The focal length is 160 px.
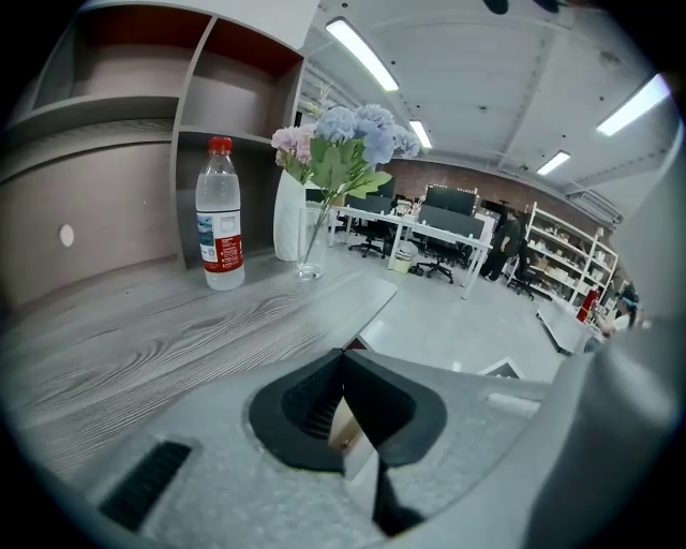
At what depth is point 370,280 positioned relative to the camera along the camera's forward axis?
1.118 ft

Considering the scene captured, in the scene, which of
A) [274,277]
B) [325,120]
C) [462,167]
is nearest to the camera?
[325,120]

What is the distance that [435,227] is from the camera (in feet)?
6.052

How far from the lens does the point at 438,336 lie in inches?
46.63

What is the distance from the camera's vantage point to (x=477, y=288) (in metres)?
2.184

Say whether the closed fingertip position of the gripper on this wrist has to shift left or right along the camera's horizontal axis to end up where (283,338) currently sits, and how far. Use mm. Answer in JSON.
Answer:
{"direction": "left", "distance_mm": 78}

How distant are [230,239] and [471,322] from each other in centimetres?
198.9

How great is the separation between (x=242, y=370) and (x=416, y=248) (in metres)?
2.577

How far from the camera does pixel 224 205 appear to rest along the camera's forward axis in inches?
7.06

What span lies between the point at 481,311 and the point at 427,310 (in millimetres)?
841

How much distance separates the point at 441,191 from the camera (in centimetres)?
175.2

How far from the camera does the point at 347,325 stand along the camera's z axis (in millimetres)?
211

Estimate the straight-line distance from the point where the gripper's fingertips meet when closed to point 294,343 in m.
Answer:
0.093

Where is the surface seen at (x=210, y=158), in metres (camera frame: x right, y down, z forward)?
(-0.177, -0.149, 0.151)

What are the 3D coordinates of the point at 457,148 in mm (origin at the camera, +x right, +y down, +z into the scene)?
(2835, -3064, 2964)

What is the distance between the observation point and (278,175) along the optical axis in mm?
399

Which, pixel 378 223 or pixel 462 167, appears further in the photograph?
pixel 462 167

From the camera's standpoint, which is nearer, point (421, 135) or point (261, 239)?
point (261, 239)

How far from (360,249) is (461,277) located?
1954 mm

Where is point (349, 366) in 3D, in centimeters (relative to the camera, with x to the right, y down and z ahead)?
(0.4, 5.9, 9.1)

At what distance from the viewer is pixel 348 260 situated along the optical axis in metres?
2.479

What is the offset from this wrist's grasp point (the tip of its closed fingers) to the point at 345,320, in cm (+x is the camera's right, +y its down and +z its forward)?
(-0.5, 1.6, 10.9)

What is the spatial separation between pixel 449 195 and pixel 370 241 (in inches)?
59.13

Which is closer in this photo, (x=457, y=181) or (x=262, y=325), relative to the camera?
(x=262, y=325)

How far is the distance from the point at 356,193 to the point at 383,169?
5583 mm

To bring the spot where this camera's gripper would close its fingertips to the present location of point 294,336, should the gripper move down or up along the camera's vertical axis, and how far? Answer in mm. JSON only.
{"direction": "down", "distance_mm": 25}

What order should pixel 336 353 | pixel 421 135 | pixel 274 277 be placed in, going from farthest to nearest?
pixel 421 135 > pixel 274 277 > pixel 336 353
